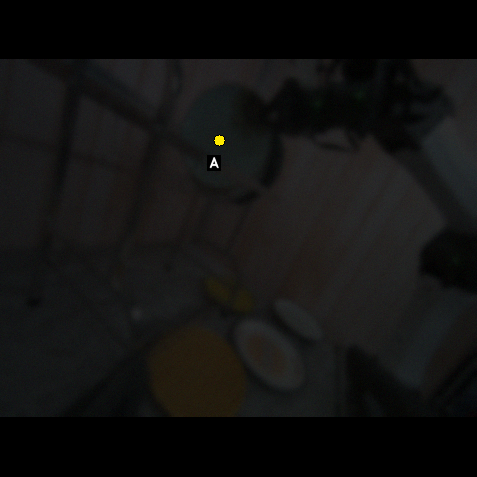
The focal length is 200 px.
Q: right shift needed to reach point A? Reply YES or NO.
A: NO
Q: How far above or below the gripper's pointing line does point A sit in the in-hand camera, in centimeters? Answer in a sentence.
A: Relative to where the jaws point in the wrist view, point A is 8.0 cm up.
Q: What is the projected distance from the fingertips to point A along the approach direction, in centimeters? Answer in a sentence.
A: Counting only the direction the gripper points, point A is ahead of the jaw tips by 41.3 cm.
